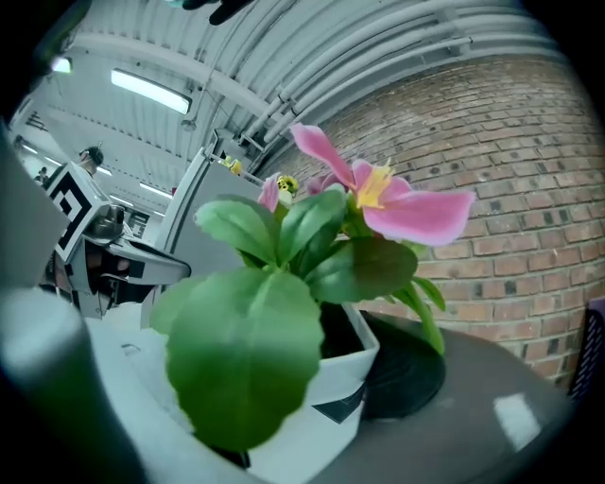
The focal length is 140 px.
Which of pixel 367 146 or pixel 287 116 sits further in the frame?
pixel 287 116

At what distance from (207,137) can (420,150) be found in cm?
266.3

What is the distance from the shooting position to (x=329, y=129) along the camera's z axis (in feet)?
3.263

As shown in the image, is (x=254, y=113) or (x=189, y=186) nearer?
(x=189, y=186)

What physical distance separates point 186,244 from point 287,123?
1381 millimetres

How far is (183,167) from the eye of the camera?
231.1 centimetres

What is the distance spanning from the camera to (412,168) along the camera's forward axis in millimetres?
451

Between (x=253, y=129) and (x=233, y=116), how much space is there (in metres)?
0.589

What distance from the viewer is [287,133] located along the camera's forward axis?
57.29 inches

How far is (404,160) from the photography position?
0.485 m

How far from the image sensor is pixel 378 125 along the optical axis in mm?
633

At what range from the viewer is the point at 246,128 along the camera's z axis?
158.5 cm

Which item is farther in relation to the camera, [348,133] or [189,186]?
[348,133]

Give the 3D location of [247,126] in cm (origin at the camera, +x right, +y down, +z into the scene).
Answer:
(-75.3, -154.2, 155.8)

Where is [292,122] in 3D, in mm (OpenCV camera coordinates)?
(-97, -1105, 1116)

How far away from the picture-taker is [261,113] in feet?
4.009

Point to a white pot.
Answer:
(332, 394)

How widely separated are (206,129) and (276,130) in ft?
4.376

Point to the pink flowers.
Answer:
[380, 203]
